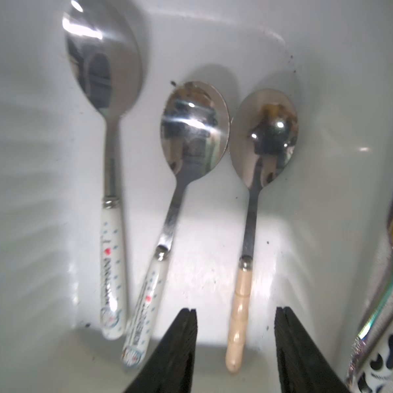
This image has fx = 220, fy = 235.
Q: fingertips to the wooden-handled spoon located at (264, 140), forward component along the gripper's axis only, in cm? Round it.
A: Approx. 5 centimetres
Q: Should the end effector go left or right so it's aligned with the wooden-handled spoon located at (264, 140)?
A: Right
